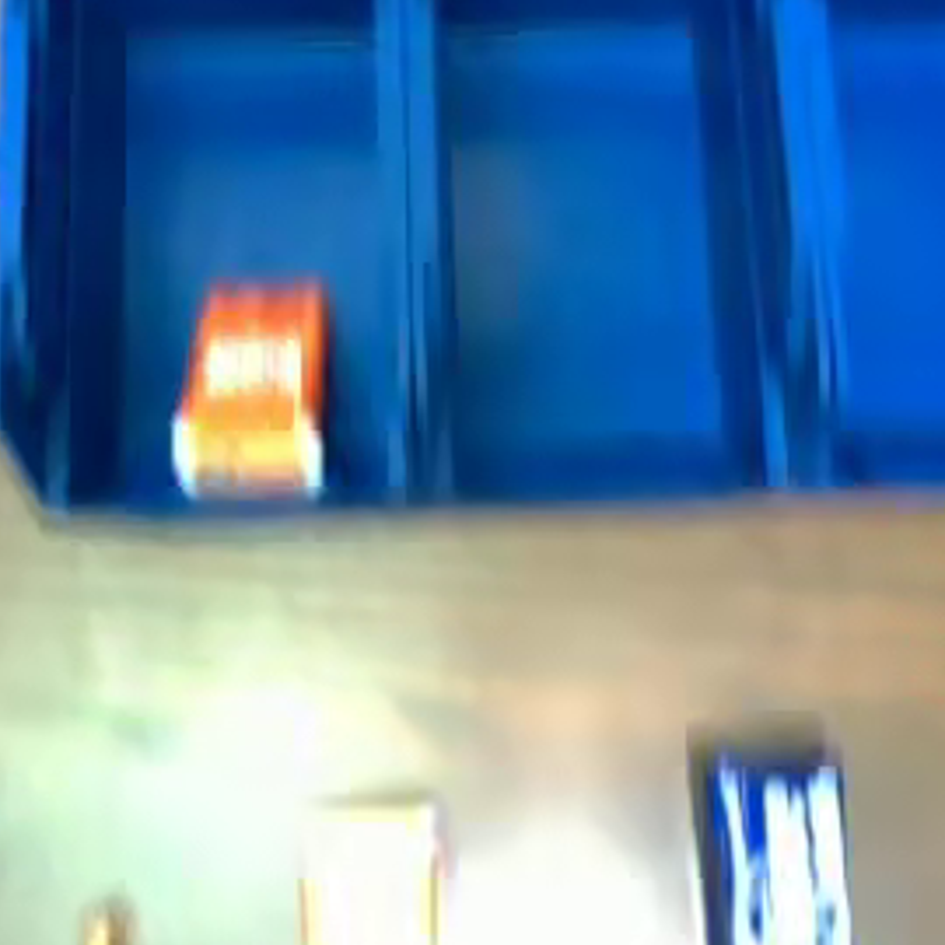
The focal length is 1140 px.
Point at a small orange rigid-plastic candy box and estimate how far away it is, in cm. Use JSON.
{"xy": [250, 418], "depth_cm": 28.0}
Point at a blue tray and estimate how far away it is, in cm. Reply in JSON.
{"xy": [708, 148], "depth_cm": 33.6}
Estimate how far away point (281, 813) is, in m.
0.317
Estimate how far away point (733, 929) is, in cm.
29.3
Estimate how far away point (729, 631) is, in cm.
33.1
